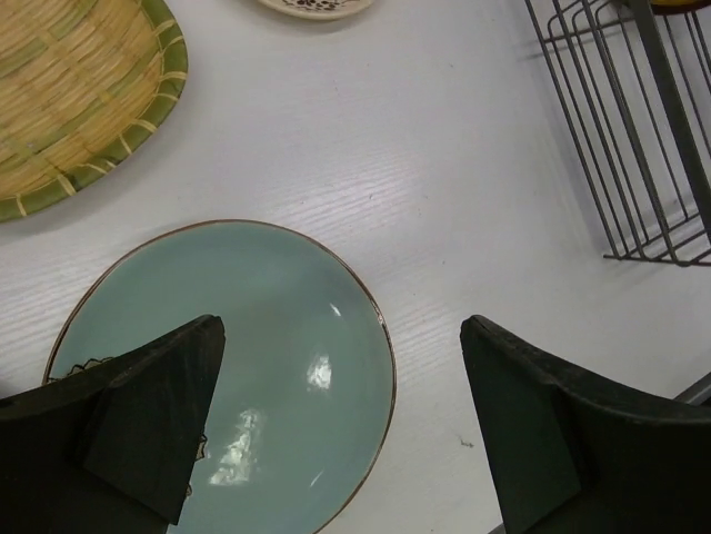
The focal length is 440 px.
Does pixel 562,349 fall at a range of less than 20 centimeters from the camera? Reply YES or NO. NO
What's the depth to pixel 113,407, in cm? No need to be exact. ~8 centimeters
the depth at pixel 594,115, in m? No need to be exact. ~0.35 meters
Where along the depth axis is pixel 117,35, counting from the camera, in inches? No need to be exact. ~10 inches
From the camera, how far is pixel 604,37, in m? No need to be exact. ~0.40 meters
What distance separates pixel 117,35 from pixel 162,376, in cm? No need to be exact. ~23 centimeters
